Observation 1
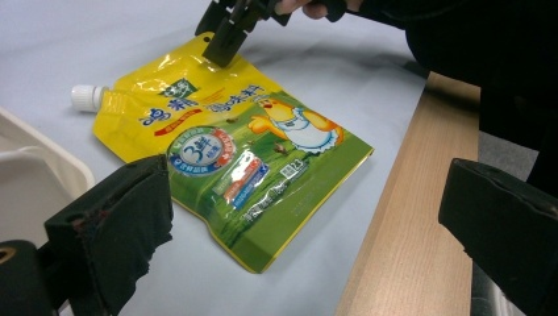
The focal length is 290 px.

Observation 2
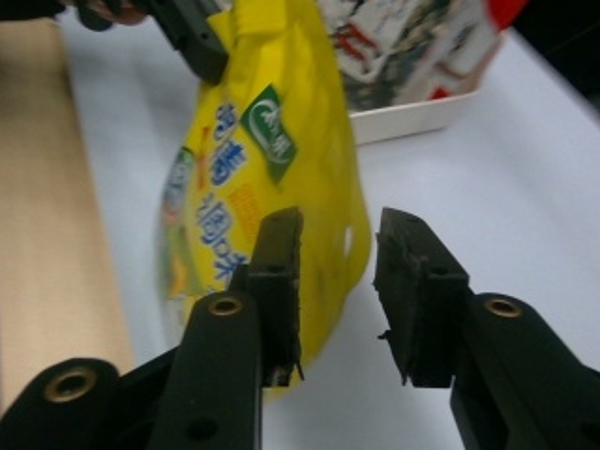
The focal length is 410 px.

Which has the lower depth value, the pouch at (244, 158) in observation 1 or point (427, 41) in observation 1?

pouch at (244, 158) in observation 1

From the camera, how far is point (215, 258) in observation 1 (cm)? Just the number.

15.5

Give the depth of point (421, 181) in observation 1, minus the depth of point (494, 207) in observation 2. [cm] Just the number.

-9.5

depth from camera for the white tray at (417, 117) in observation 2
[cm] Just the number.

33.6

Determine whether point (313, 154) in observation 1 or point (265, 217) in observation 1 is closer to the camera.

point (265, 217) in observation 1

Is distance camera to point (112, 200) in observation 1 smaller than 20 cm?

yes

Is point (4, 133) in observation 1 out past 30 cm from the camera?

no

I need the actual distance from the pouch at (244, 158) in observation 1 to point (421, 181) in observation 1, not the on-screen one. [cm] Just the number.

16.6

